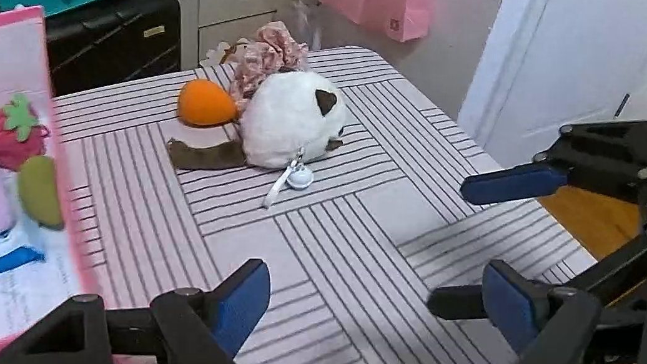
(1) For my lab report, what is the width of the white plush at (x=281, y=118), in inches? Return JSON.
Solution: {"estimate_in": 3.3}
(2) What depth does the camera see the black case at (x=122, y=37) at, in inches? Return JSON.
Solution: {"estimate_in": 31.1}
(3) Give me the direct distance from the black case at (x=122, y=37) to the orange plush at (x=205, y=105). Use inches. Return JSON.
Solution: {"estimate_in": 22.4}
